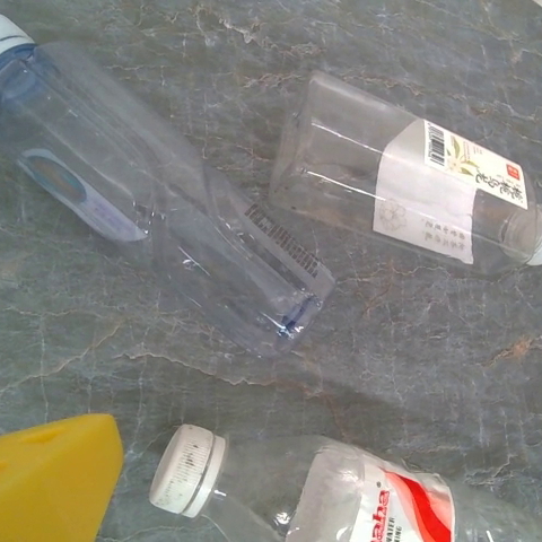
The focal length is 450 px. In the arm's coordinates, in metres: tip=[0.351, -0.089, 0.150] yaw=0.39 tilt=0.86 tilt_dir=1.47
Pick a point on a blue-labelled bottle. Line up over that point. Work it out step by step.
Blue-labelled bottle: at (148, 192)
Going straight down, the gripper lands at: (206, 416)
Gap right in the picture ≈ -0.039 m
Gap up in the picture ≈ 0.086 m
Picture right, in the arm's axes = (cos(yaw), sin(yaw)) = (cos(0.39), sin(0.39)) = (0.925, 0.380)
Picture up, in the arm's axes = (-sin(yaw), cos(yaw)) = (-0.380, 0.925)
Move = gap right × picture right + gap up × picture up = -0.039 × (0.925, 0.380) + 0.086 × (-0.380, 0.925) = (-0.069, 0.065) m
New position = tip + move = (0.351, -0.089) + (-0.069, 0.065) = (0.282, -0.024) m
Length of the move = √((-0.069)² + 0.065²) = 0.095 m
Lined up before moving (within 0.02 m)? 0.095 ≥ 0.02, so no
